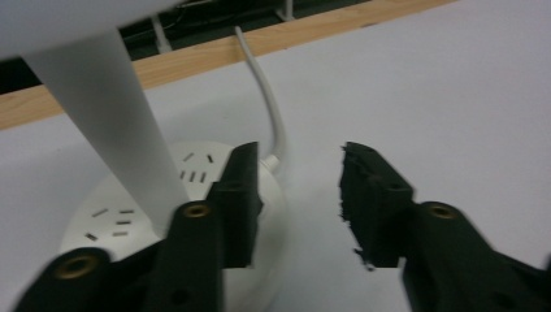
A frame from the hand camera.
Can you tell if the point at (186, 209) is more than 5 inches away from the camera?
nope
Who's farther from the camera here, the point at (506, 215) or the point at (452, 160)?
the point at (452, 160)
How far away does the point at (259, 65) sit from the point where this was shot in inches?
11.6 inches
Along the viewing direction, how far away is the point at (142, 181) in inches?
4.3 inches
What's the z-distance of the point at (116, 60) from the camera in inches?
3.1 inches
If I'm looking through this camera, how far away is the point at (343, 135) in inches?
9.0 inches
what's the real distance the point at (343, 135) to the point at (116, 60)
Report lengths in inches.
7.1 inches
